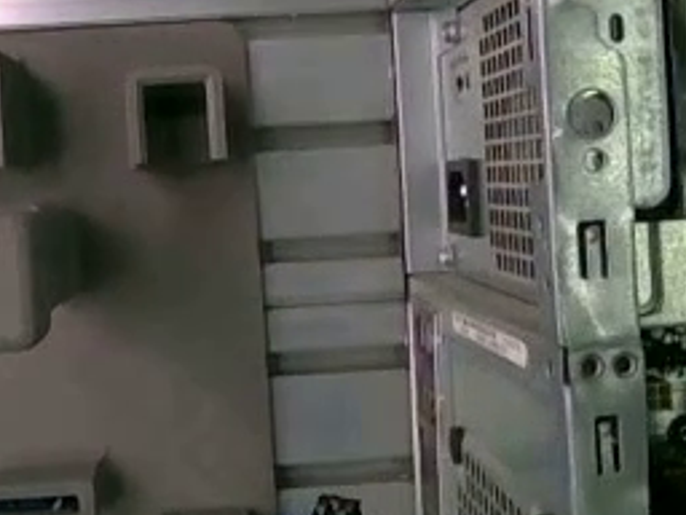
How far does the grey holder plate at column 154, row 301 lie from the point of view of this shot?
368 mm from the camera.

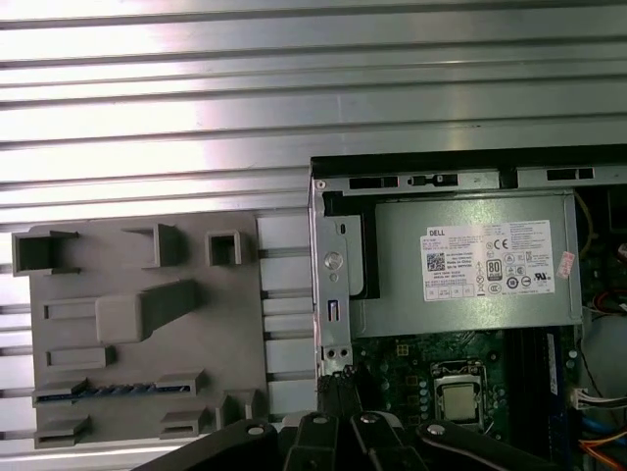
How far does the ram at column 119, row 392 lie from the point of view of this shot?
351 mm from the camera.

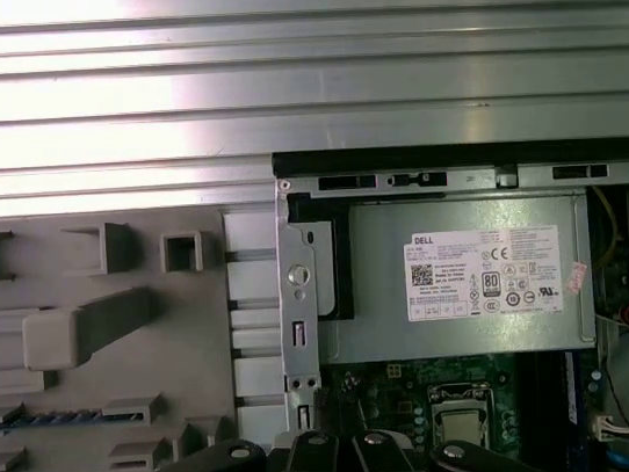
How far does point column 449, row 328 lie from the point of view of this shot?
225 mm from the camera.

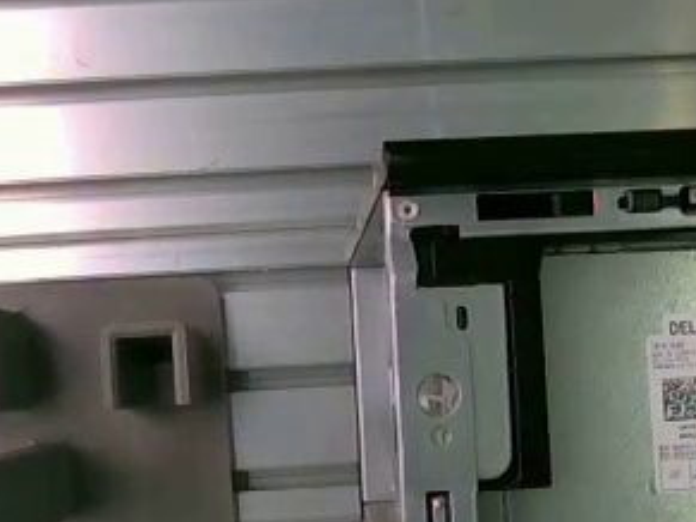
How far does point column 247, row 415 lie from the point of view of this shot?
373 mm from the camera.

